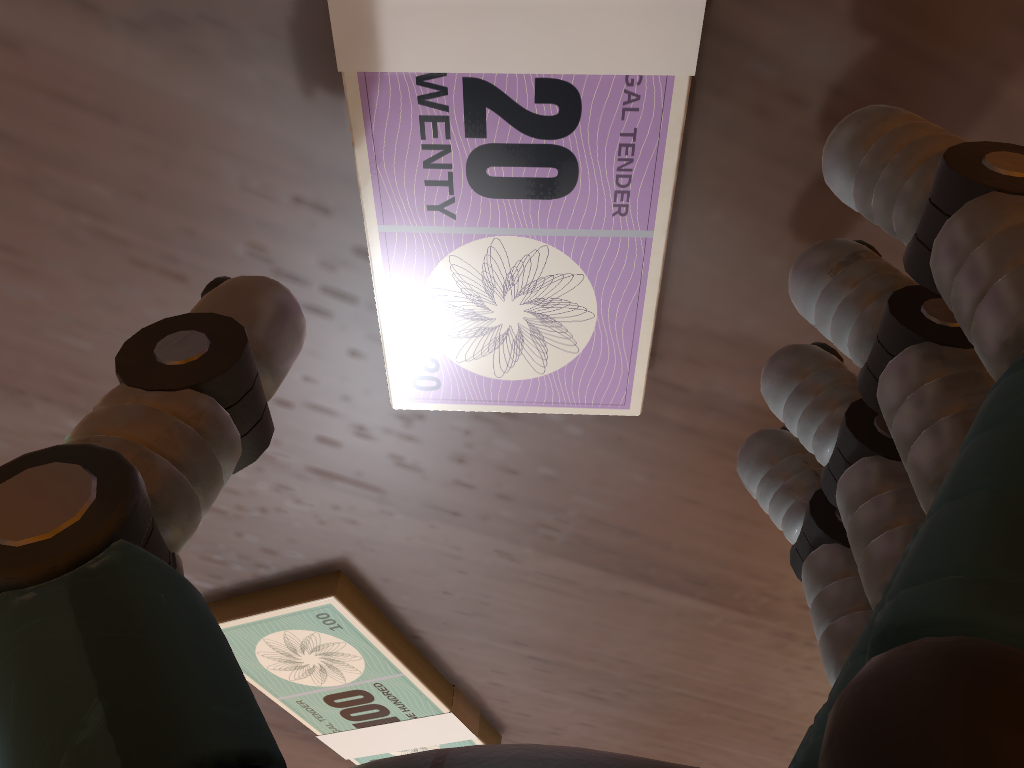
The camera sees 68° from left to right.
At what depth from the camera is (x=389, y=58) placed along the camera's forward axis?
5.67 inches

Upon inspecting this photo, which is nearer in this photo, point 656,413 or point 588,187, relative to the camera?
point 588,187

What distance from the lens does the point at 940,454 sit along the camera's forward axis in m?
0.10

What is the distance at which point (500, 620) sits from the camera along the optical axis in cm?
29.1

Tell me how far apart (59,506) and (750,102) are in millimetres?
145

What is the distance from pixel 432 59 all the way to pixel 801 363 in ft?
0.30

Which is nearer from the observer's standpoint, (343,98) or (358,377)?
(343,98)

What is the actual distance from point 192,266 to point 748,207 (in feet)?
0.45

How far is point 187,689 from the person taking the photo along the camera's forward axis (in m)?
0.08

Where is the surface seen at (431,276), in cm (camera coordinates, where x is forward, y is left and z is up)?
(17.6, 1.9, 2.5)

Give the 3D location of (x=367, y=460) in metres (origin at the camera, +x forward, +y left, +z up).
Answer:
(0.236, 0.045, -0.024)

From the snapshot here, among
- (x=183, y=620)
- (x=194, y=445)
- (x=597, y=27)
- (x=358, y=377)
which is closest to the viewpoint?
(x=183, y=620)

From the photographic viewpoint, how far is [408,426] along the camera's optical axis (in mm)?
225

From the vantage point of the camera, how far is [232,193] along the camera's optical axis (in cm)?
17.8

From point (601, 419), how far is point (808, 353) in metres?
0.09

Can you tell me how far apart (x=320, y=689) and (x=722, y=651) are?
163mm

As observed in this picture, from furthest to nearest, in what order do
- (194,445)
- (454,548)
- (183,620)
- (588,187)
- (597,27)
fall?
1. (454,548)
2. (588,187)
3. (597,27)
4. (194,445)
5. (183,620)

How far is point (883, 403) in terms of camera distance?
0.11m

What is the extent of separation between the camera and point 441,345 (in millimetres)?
189

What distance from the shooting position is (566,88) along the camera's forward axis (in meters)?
0.15

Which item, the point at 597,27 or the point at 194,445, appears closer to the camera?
the point at 194,445

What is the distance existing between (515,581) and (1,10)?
0.715 ft

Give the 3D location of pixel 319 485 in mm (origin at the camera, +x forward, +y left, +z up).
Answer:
(244, 62, -33)
